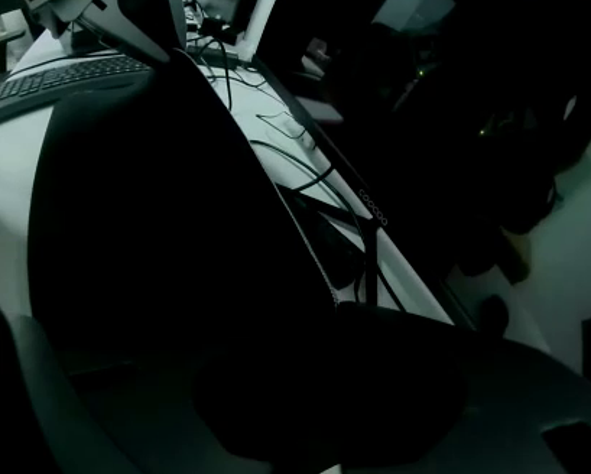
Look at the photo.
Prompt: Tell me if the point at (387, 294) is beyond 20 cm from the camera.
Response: yes

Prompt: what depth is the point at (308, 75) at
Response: It's 21.5 cm away.

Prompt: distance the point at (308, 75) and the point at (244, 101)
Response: I'd say 24.1 cm.

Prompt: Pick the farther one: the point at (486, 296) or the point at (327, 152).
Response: The point at (327, 152) is further.

